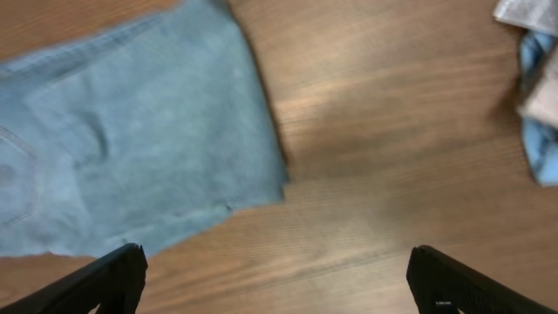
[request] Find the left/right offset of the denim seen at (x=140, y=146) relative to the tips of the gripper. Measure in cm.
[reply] left: 15 centimeters
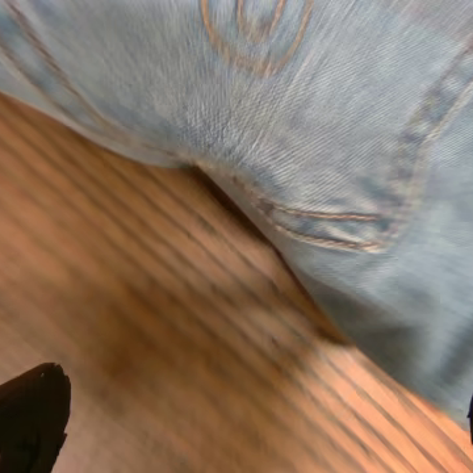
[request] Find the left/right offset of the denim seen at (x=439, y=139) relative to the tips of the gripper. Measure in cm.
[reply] right: 6 centimeters
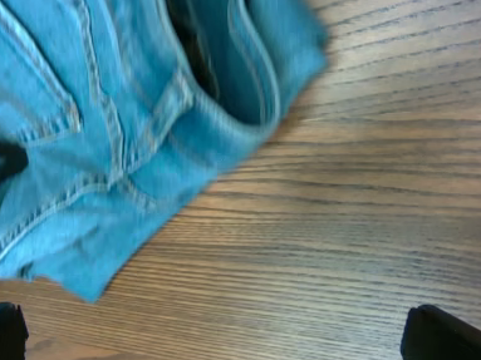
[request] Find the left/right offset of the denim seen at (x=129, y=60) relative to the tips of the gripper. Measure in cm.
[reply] left: 5 centimeters
